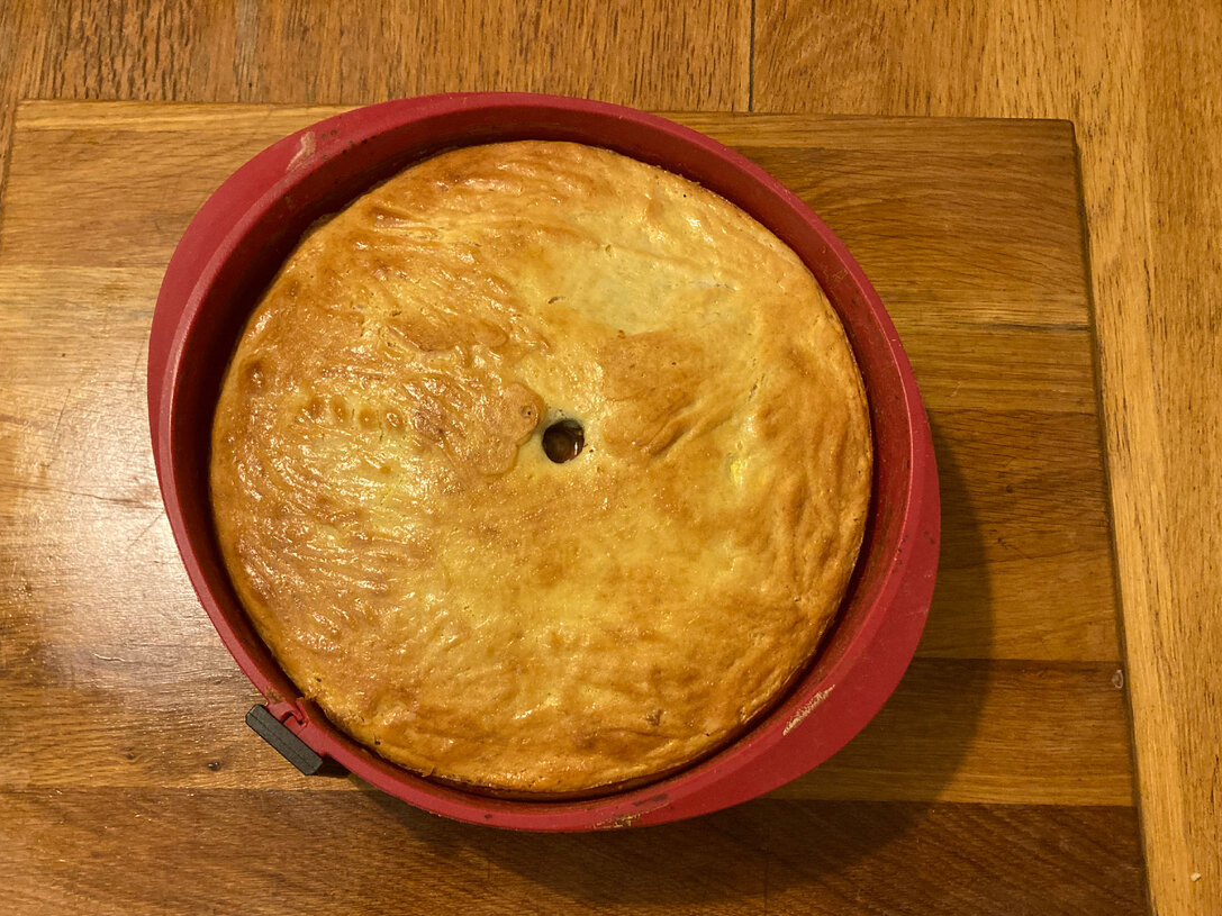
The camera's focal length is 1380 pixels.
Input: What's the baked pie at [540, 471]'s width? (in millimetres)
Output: Approximately 231 mm.
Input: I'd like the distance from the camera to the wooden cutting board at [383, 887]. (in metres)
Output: 0.538 m.
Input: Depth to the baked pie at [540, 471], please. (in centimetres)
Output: It's 47.9 cm away.
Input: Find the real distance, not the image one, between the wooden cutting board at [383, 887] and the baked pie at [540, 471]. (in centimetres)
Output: Looks like 18.2 cm.
